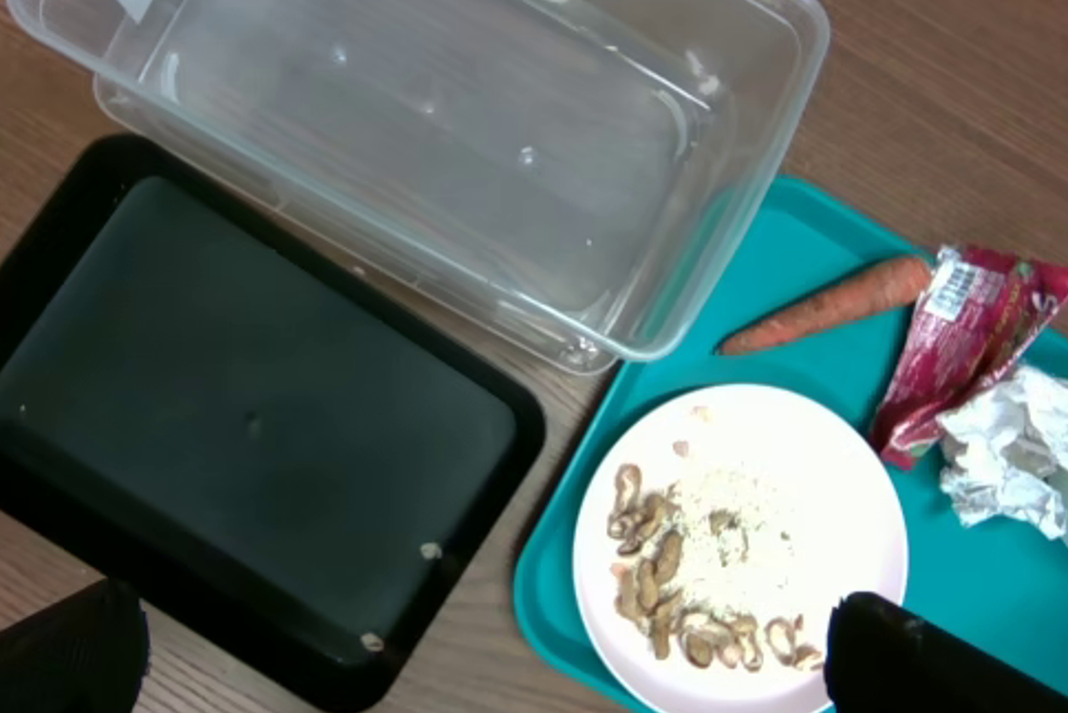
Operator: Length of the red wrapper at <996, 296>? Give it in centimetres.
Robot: Approximately 12.3 centimetres.
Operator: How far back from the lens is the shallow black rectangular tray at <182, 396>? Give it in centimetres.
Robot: It's roughly 38.1 centimetres from the lens.
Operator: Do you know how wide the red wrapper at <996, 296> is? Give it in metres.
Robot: roughly 0.056 metres
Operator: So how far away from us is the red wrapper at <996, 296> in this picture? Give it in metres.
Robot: Roughly 0.396 metres from the viewpoint.
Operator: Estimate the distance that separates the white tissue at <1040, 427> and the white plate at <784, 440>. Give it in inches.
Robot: They're about 5.0 inches apart.
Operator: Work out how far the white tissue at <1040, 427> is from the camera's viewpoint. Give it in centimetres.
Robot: Close to 37.0 centimetres.
